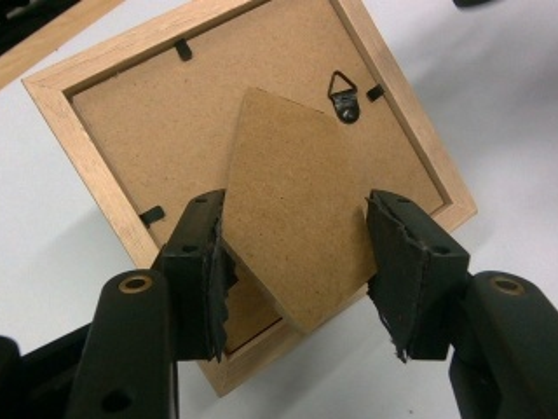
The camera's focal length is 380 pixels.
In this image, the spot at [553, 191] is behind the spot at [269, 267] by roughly 0.086 m.
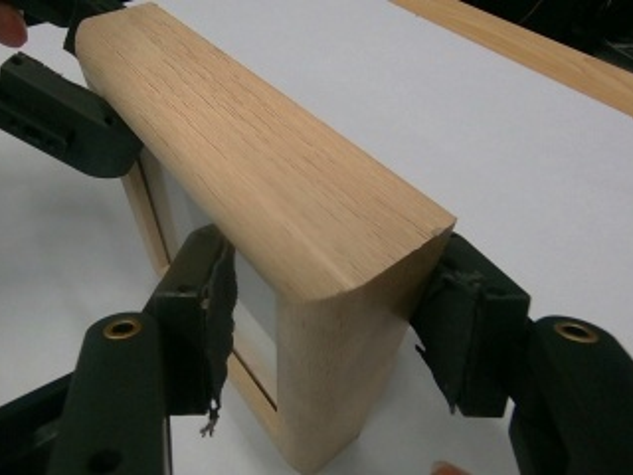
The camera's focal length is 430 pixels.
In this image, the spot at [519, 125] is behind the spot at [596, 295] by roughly 0.085 m.
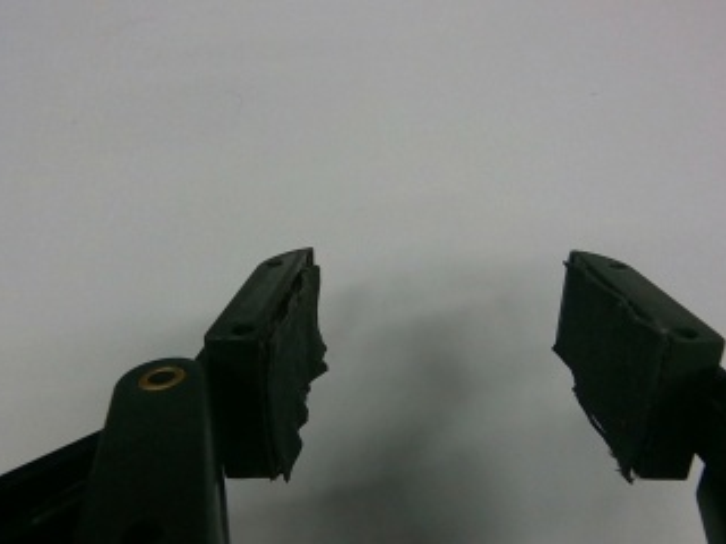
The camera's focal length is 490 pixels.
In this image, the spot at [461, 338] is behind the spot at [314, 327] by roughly 0.035 m.
